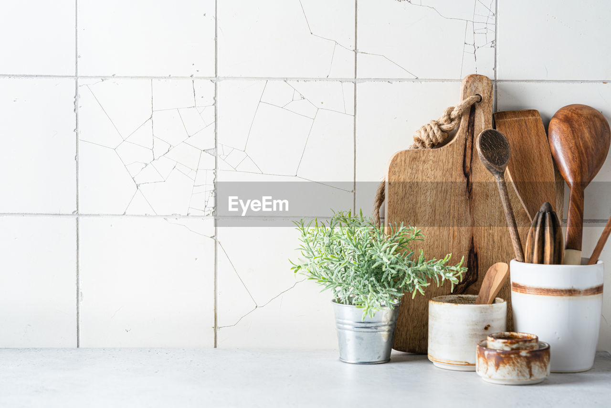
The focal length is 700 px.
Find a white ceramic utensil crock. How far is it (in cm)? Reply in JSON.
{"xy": [560, 309], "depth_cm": 85.3}
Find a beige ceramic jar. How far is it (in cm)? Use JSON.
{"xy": [461, 329], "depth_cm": 86.2}
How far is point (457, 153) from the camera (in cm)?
95.5
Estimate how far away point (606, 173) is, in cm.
97.2
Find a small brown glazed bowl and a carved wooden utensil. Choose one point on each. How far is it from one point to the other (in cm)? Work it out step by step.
Small brown glazed bowl: pixel (512, 359), depth ≈ 81.3 cm
Carved wooden utensil: pixel (497, 167), depth ≈ 88.4 cm
Gap across the image ≈ 22.6 cm
Depth gap = 88.4 - 81.3 = 7.1 cm
Total distance = sqrt(gap across the image^2 + depth gap^2) = sqrt(22.6^2 + 7.1^2) = 23.7 cm
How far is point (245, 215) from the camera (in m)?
0.986
